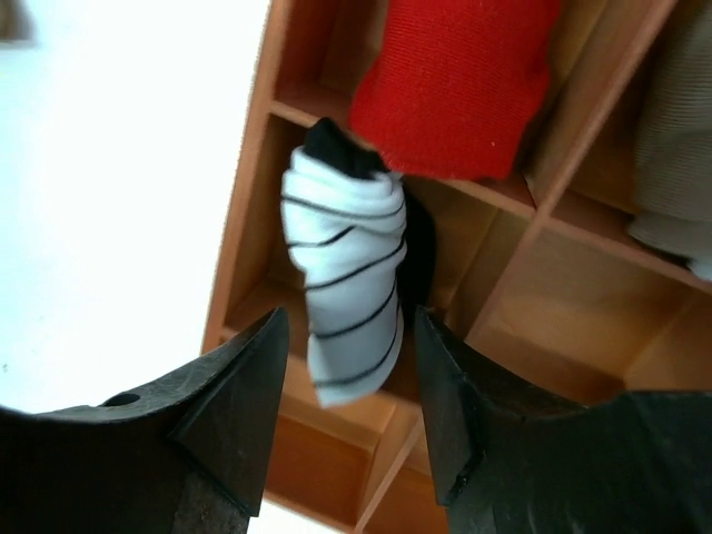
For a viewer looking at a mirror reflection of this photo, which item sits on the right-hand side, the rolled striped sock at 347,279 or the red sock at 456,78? the rolled striped sock
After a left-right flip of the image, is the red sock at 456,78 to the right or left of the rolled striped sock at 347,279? left
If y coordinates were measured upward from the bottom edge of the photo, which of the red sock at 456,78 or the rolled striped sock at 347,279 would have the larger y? the red sock
